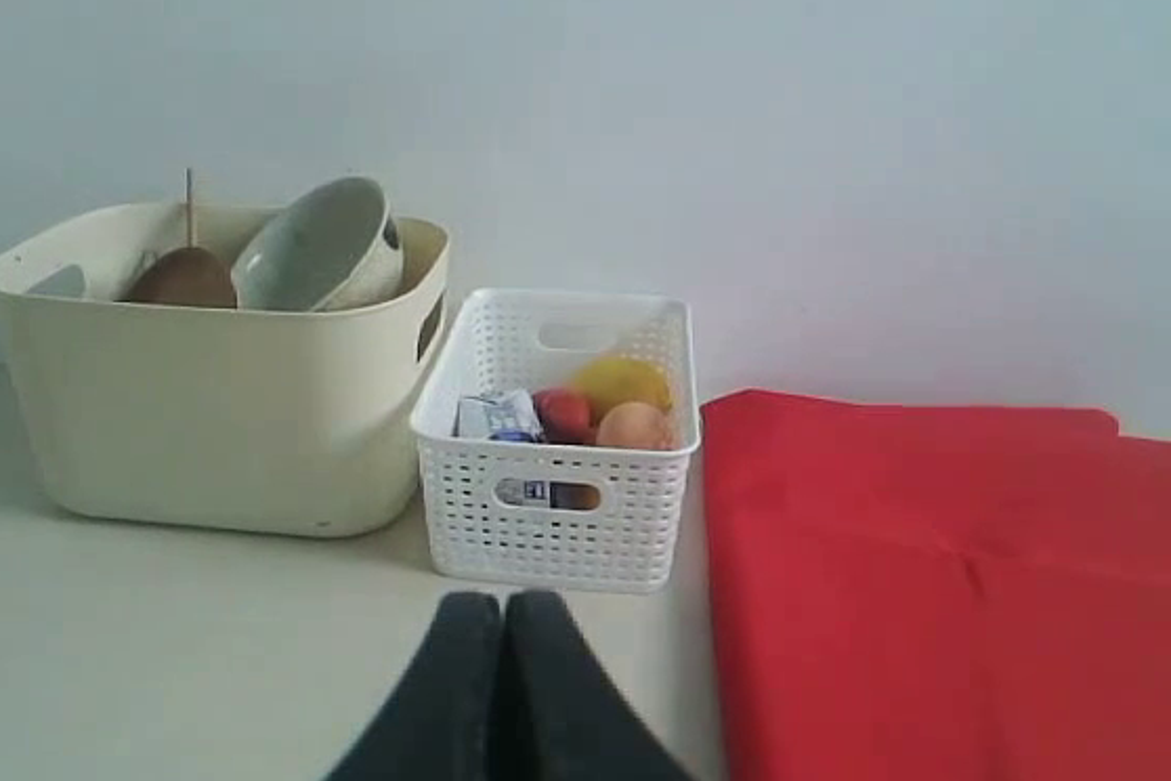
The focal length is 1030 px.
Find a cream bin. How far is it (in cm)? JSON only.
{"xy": [219, 408], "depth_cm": 54.4}
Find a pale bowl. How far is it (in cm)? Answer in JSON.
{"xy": [320, 240], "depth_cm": 63.4}
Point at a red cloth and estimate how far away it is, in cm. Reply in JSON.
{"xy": [922, 607], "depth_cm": 51.2}
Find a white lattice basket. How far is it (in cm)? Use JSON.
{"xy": [559, 475], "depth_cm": 50.9}
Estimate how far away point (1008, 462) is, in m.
0.625
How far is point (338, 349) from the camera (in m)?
0.520
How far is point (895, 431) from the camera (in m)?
0.650
